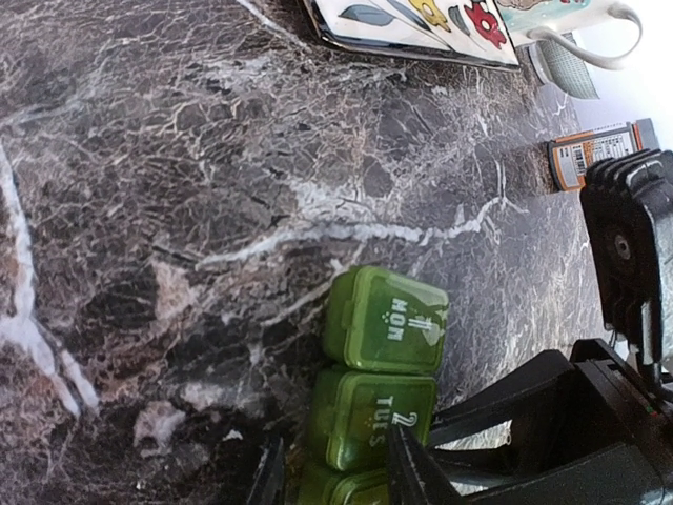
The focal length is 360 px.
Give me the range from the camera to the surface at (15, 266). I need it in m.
around 0.062 metres
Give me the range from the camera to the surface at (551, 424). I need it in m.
around 0.114 metres
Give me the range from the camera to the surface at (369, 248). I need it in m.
around 0.130 metres
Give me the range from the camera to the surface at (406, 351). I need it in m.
around 0.106 metres
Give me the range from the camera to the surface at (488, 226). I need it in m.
around 0.189 metres
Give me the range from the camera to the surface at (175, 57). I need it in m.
around 0.089 metres
